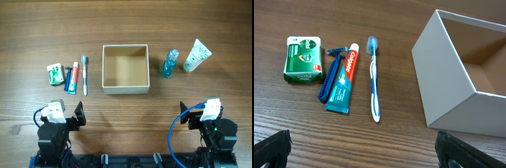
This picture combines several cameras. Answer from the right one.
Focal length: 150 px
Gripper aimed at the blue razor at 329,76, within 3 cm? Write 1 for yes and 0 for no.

0

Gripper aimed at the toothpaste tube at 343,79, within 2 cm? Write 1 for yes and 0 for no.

0

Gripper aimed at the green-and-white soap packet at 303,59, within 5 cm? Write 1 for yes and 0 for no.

0

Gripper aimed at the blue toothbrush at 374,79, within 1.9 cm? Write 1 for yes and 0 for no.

0

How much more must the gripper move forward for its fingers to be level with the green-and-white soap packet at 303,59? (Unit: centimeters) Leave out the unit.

16.3

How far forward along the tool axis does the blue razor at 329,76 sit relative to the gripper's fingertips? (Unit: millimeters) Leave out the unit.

160

